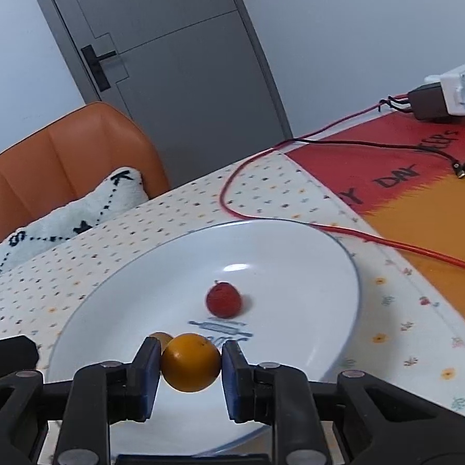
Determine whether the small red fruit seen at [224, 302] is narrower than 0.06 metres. Yes.
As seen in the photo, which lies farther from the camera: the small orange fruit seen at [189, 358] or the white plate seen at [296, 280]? The white plate.
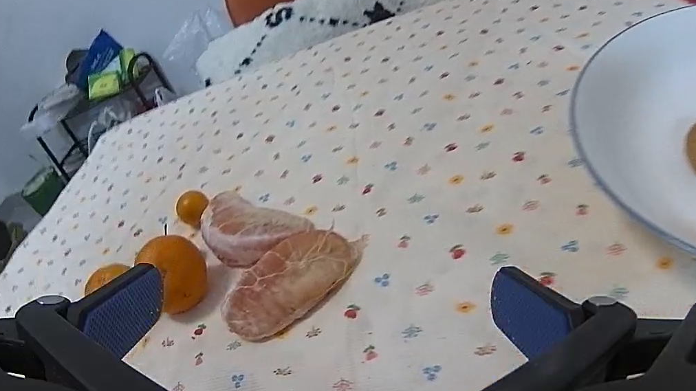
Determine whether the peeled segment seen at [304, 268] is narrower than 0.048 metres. Yes.
